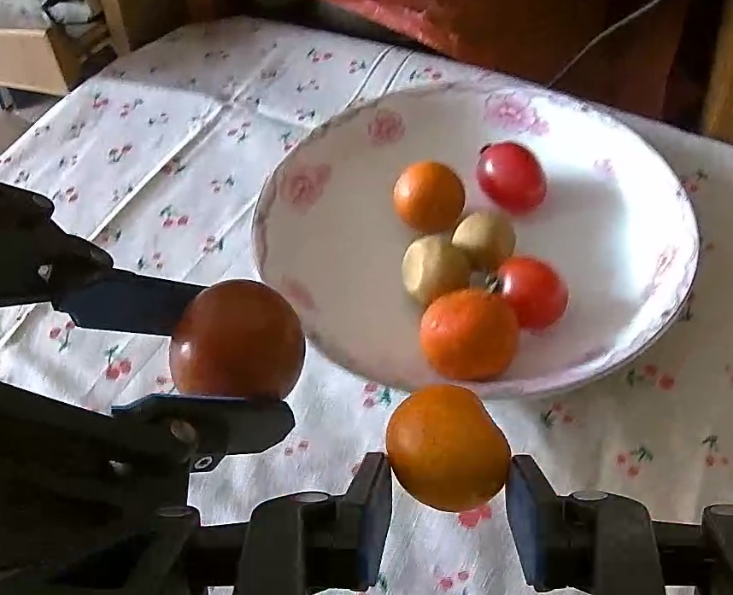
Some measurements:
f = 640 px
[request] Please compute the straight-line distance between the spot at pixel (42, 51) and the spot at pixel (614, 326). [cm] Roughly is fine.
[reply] 42 centimetres.
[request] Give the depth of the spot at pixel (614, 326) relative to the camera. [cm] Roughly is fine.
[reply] 23 centimetres.
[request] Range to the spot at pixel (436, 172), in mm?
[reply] 264 millimetres.
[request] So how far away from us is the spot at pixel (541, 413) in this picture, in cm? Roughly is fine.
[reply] 22 centimetres.
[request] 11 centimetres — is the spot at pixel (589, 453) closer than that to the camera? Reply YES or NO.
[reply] NO.
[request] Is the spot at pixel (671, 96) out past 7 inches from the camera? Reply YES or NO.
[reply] YES.
